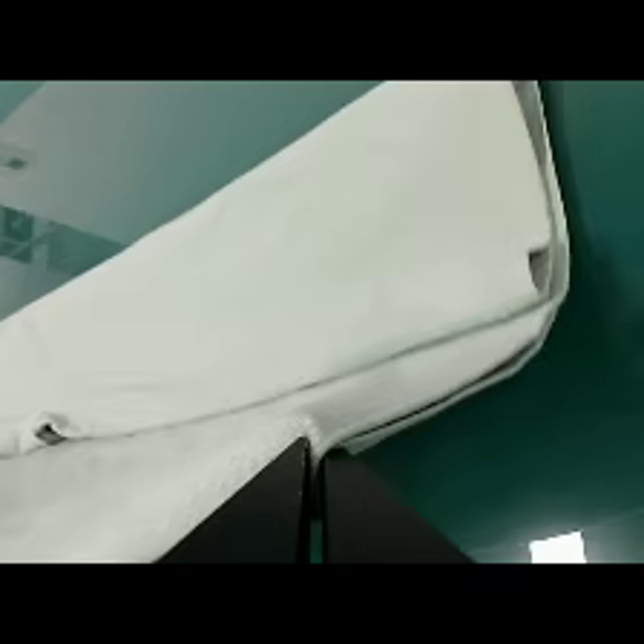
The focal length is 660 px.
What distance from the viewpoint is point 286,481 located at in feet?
0.45

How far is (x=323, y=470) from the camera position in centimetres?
14.4

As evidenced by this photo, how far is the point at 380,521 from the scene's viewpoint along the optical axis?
116 millimetres

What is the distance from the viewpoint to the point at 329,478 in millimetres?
139

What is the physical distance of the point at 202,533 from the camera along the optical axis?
0.11 metres

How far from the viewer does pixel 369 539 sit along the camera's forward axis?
0.361 ft
